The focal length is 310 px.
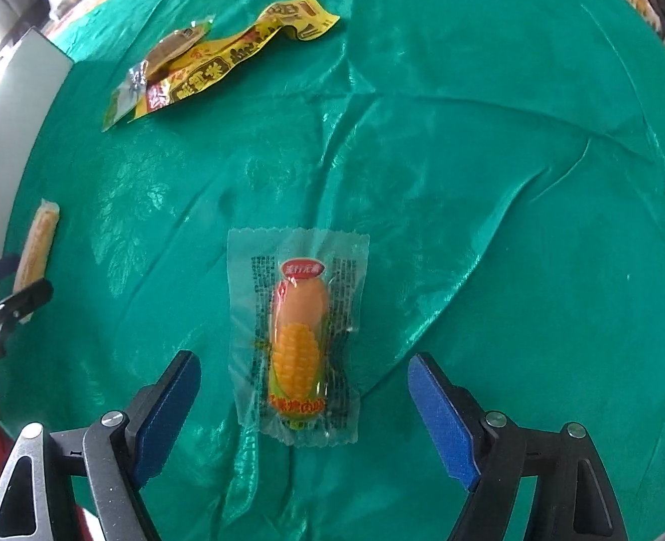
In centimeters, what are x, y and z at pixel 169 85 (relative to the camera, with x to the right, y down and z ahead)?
(-10.8, -12.8, 16.2)

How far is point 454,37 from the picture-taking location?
0.494ft

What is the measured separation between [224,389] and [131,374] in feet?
0.212

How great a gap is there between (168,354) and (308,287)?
0.088 m

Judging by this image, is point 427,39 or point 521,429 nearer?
point 521,429

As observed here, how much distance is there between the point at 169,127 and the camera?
6.74 inches

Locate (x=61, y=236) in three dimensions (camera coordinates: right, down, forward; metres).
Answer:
(-0.213, -0.028, 0.175)

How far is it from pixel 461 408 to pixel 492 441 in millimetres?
15

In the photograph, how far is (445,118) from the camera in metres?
0.142

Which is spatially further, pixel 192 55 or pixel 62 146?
pixel 62 146

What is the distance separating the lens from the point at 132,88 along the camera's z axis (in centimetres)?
17.9

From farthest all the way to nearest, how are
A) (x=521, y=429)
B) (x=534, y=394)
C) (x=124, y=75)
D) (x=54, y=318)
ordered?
(x=124, y=75) → (x=54, y=318) → (x=534, y=394) → (x=521, y=429)

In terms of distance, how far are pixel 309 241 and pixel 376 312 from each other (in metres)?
0.044

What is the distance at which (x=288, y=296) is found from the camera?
122 millimetres

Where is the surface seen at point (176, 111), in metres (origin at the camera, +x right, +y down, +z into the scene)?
(-0.104, -0.110, 0.173)

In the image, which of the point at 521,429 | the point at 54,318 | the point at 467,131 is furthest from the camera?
the point at 54,318

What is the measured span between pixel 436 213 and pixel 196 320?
12.7 centimetres

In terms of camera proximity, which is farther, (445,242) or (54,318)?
(54,318)

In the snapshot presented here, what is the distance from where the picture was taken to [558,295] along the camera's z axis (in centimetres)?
11.9

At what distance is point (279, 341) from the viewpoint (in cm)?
11.8

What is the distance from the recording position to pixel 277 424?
0.424 ft

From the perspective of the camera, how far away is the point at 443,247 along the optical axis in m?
0.132

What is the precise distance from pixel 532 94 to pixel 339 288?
16.6 cm
